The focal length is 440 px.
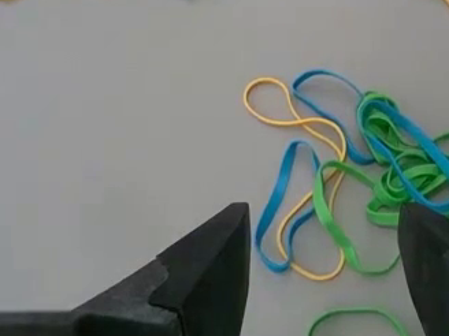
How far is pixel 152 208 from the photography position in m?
0.256

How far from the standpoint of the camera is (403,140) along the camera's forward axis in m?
0.243

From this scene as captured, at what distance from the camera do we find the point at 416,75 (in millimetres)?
271

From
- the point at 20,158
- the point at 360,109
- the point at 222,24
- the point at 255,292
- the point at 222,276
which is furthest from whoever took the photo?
the point at 222,24

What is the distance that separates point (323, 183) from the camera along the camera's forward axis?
0.244m

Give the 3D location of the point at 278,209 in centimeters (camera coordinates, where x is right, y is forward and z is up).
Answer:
(3.0, 24.4, -2.3)

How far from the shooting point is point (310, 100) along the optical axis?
27.1 cm

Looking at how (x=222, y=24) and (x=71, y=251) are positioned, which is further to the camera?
(x=222, y=24)

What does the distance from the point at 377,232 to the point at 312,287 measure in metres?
0.045

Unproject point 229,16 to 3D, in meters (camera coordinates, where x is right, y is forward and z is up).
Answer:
(0.004, 0.315, 0.108)

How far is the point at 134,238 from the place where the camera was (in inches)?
9.82

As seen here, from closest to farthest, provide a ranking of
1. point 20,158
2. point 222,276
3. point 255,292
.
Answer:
1. point 222,276
2. point 255,292
3. point 20,158

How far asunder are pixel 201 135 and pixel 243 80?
4.7 centimetres

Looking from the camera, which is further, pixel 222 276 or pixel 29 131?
pixel 29 131

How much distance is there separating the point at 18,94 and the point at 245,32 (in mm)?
156

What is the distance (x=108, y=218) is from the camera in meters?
0.257

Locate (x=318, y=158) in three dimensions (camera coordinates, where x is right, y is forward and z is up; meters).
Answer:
(0.055, 0.252, 0.006)

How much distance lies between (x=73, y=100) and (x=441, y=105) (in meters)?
0.234

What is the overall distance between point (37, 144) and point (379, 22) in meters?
0.238

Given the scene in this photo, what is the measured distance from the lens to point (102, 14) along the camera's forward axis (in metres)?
0.332

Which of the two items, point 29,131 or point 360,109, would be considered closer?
point 360,109

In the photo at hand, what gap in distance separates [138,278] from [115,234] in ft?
0.615

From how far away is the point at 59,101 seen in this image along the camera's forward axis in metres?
0.300
